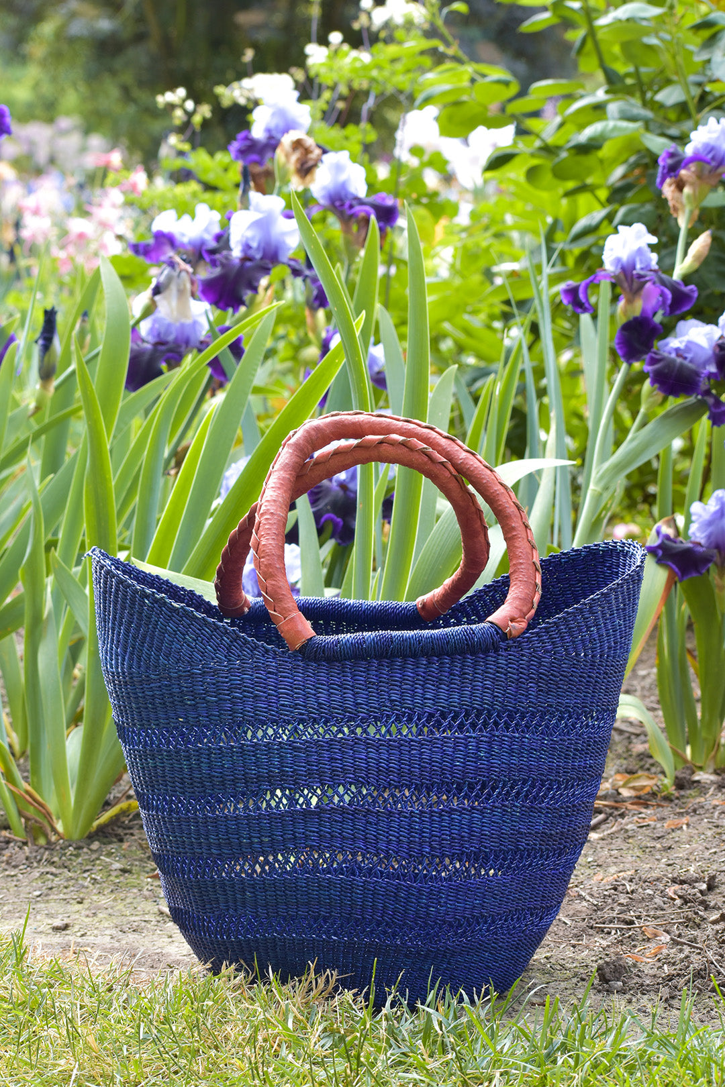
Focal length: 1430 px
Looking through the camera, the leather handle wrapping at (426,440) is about 108.1 centimetres away.
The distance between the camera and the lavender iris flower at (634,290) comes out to 144.9 centimetres.
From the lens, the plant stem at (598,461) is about 150.0 centimetres away.
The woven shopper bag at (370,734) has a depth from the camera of 102.4 centimetres.
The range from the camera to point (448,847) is 104.3 centimetres.
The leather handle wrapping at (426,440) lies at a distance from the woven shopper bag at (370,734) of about 22.6 centimetres.
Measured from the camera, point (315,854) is 105.0 centimetres away.
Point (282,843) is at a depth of 104.9 centimetres.
